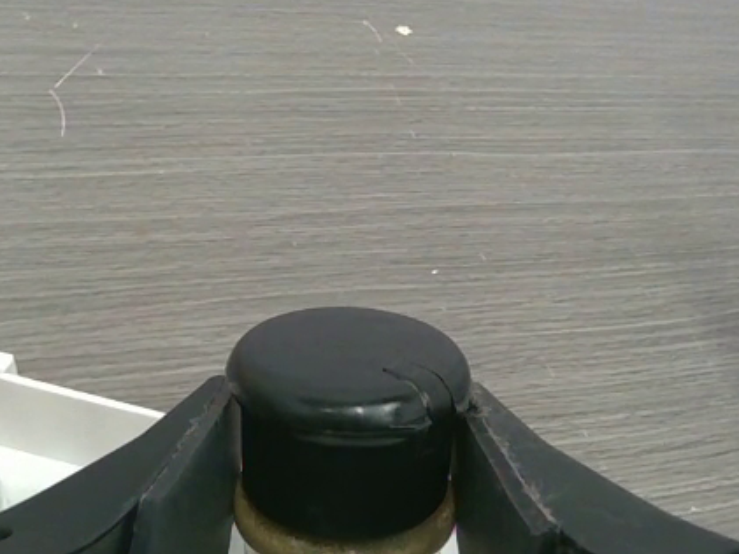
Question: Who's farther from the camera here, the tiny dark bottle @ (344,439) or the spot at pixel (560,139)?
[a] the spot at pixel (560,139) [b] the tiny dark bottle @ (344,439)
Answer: a

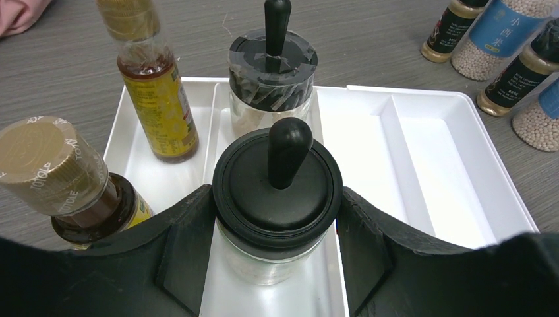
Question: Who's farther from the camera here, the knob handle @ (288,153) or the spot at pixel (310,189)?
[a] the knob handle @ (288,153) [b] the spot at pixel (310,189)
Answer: b

